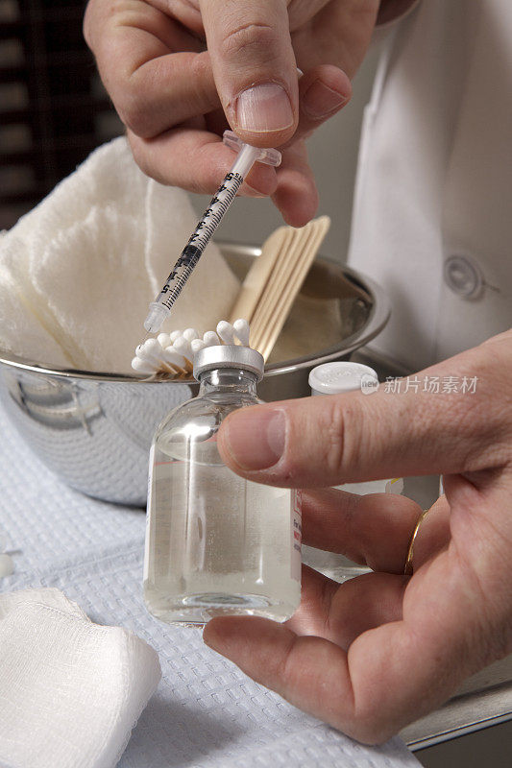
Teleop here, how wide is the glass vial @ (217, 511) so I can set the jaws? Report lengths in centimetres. 4.0 centimetres
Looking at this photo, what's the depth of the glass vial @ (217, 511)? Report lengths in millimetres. 311 millimetres
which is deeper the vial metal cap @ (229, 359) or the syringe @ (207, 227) The syringe
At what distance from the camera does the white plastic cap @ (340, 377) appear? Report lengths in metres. 0.369 metres
